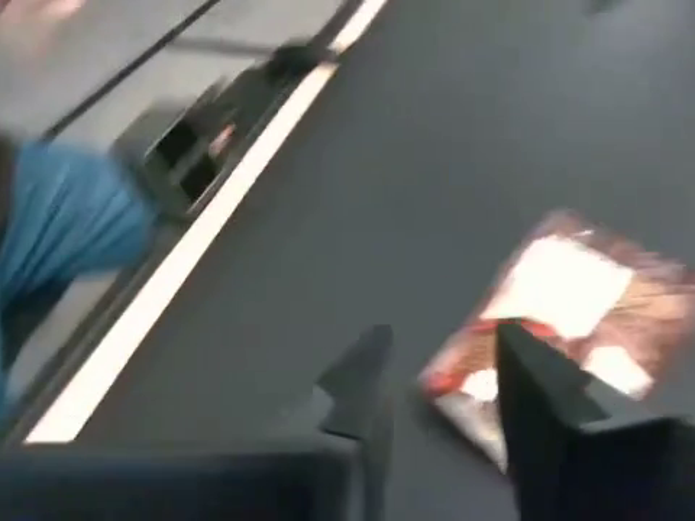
Question: Find the depth of the surface at column 161, row 126. Report lengths in cm.
Answer: Looks like 24.6cm.

Question: Can you estimate how far the surface at column 469, row 80 is from the surface at column 86, row 120 (cm)?
Answer: Approximately 204.9cm.

Question: Which is farther from the spot the photo was taken from, the surface at column 257, row 216 or the surface at column 86, row 120?
Answer: My answer is the surface at column 86, row 120.

Question: What is the depth value of the surface at column 532, row 353 (cm)?
Answer: Estimated at 8.0cm.

Question: what is distance of the surface at column 246, row 317 to the camera
Report lengths in cm.
Answer: About 23.1cm.

Question: Find the distance between the surface at column 469, row 80 and the camera. Report lengths in cm.
Answer: It's about 31.9cm away.

Question: How far is the surface at column 61, row 90 from me, looking through this camera (cm)?
Answer: Somewhere near 214.6cm.

Question: How far are the surface at column 257, row 216 and the surface at column 532, row 353 from each other (cm)?
Answer: Best guess: 21.4cm.

